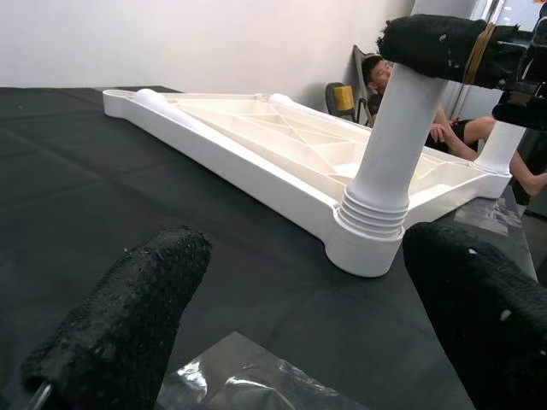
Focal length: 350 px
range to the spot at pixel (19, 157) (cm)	37.4
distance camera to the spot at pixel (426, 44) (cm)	21.6
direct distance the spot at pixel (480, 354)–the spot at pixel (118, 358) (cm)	6.8
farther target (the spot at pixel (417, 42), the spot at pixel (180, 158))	spot at pixel (180, 158)
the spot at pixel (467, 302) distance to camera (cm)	7.3
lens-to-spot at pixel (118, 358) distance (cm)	5.9
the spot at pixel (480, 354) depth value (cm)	6.8
